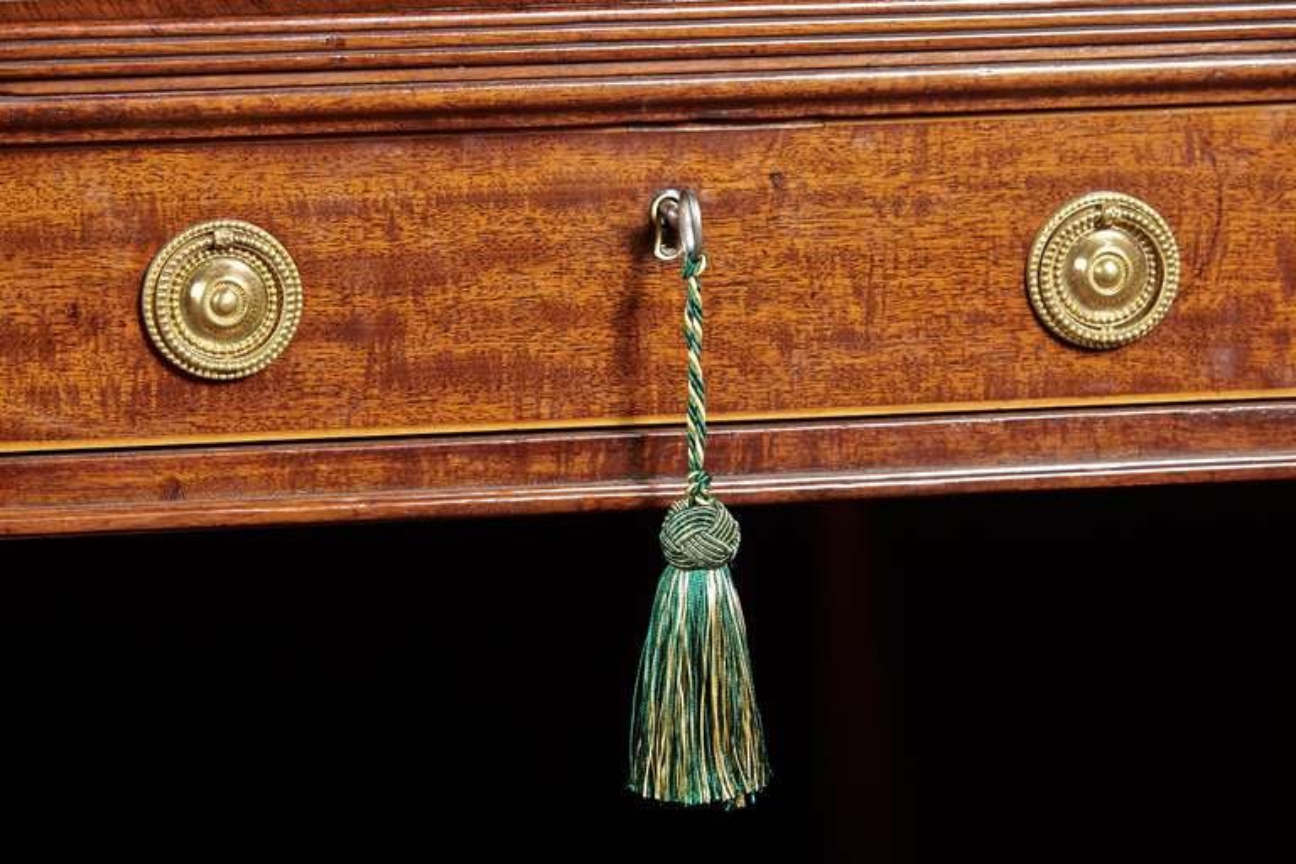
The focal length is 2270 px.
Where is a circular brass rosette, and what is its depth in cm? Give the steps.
Location: (221, 299)
Edges: (162, 355), (280, 245)
Size in the image = √((280 − 162)² + (355 − 245)²) = 161 px
Actual size ≈ 4.9 cm
Depth = focal length × actual size / size in the image = 2270 × 4.9 / 161 = 69.1 cm
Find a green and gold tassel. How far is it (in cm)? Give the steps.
Location: (696, 631)
Edges: (691, 196), (696, 804)
Size in the image = √((696 − 691)² + (804 − 196)²) = 608 px
Actual size ≈ 18.9 cm
Depth = focal length × actual size / size in the image = 2270 × 18.9 / 608 = 70.6 cm
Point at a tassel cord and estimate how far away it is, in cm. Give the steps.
Location: (696, 382)
Edges: (691, 255), (697, 503)
Size in the image = √((697 − 691)² + (503 − 255)²) = 248 px
Actual size ≈ 7.5 cm
Depth = focal length × actual size / size in the image = 2270 × 7.5 / 248 = 68.6 cm
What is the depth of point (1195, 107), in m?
0.705
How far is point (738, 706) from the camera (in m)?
0.708
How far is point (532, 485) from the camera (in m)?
0.707
